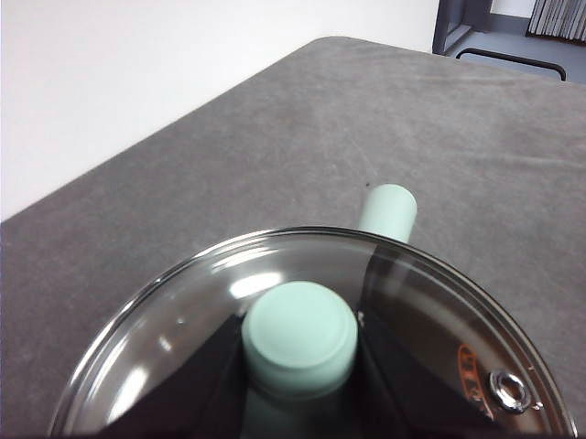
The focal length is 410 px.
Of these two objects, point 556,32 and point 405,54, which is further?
point 556,32

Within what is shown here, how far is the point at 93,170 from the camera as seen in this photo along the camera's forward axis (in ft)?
1.614

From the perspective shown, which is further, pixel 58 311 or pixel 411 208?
pixel 58 311

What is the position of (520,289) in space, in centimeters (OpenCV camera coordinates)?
(18.2, 5.7, 34.5)

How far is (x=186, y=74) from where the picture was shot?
0.556m

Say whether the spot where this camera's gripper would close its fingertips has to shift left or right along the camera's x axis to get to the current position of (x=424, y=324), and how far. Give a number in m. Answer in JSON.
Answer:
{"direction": "right", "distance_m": 0.049}

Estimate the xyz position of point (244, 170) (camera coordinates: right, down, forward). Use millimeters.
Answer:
(-65, -58, 480)

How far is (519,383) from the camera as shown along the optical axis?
14.0cm

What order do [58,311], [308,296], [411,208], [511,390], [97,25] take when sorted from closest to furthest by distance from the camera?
1. [308,296]
2. [511,390]
3. [411,208]
4. [58,311]
5. [97,25]

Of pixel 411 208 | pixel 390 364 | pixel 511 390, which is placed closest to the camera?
pixel 390 364

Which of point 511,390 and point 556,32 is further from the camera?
point 556,32

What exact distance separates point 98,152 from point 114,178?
47mm

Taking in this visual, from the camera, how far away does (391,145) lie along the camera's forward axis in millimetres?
507

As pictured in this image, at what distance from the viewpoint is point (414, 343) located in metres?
0.157

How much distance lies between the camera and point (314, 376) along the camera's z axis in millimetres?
100

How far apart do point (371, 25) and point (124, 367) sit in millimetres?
931

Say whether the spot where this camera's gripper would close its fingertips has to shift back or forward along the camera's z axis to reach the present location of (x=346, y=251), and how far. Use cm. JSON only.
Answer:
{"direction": "forward", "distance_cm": 6.8}

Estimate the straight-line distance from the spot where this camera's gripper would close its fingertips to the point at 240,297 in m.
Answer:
0.069

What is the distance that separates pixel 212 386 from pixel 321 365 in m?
0.030

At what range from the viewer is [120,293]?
0.356 m

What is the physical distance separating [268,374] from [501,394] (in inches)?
3.38

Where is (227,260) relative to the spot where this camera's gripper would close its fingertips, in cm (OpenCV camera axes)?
(-3.4, -1.1, 6.6)

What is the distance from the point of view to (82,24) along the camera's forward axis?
0.427 m

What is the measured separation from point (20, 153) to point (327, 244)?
15.15 inches

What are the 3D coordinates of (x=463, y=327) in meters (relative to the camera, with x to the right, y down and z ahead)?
(0.063, 0.041, 0.160)

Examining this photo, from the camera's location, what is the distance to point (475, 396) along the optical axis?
0.457ft

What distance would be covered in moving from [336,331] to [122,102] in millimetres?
479
